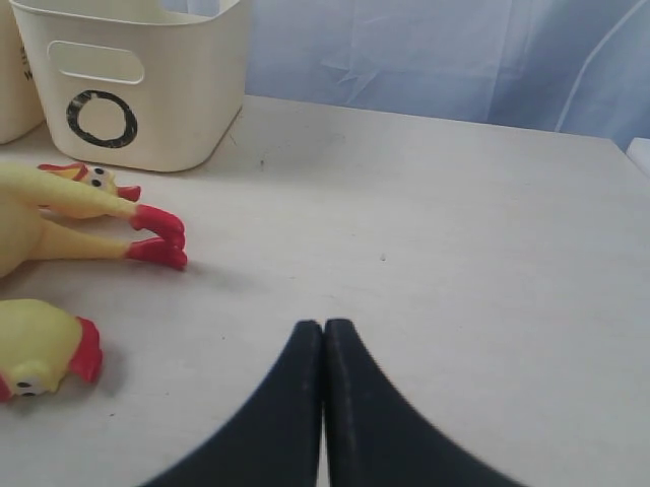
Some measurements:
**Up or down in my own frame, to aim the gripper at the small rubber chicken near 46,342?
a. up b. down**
b.

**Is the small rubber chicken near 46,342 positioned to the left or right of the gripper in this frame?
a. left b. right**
a.

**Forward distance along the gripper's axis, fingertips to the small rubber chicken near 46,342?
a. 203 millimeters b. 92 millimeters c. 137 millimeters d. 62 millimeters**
c.

